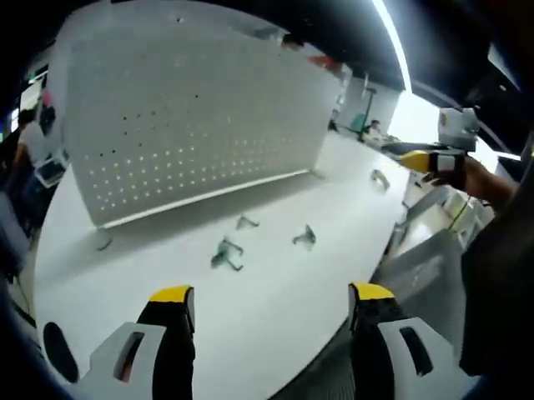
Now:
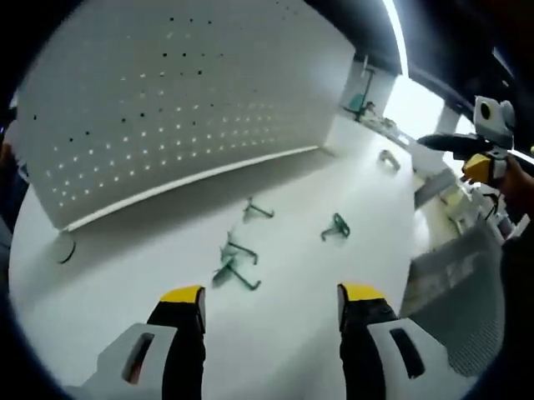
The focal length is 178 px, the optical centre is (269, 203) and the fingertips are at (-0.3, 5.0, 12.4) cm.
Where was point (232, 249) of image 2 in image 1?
[225, 244]
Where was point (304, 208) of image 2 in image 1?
[284, 221]
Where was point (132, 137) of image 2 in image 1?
[148, 170]
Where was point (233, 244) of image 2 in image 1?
[226, 241]
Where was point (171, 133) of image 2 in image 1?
[177, 167]
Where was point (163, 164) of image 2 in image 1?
[171, 189]
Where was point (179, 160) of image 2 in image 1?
[182, 186]
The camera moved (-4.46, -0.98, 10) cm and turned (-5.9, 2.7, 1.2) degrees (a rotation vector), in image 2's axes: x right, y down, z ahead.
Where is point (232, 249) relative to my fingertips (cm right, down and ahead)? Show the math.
Match in image 1: (225, 244)
Lens distortion: too large to triangulate
Estimated depth ~ 20.5 cm
Right of the camera ~ -4.4 cm
Down from the camera ~ 5.5 cm
Offset = (right, down, depth) - fingertips = (-4.4, 5.5, 20.5) - (-0.3, 5.0, 12.4) = (-4.1, 0.5, 8.1) cm
Would closing now pinch that exact spot? no
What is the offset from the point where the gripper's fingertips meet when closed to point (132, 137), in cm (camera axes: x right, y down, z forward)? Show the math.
Match in image 1: (148, 170)
Lens distortion: too large to triangulate
Estimated depth ~ 16.3 cm
Right of the camera ~ -17.3 cm
Down from the camera ~ -8.3 cm
Offset = (right, down, depth) - fingertips = (-17.3, -8.3, 16.3) - (-0.3, 5.0, 12.4) = (-17.0, -13.3, 3.9) cm
Would closing now pinch that exact spot? no
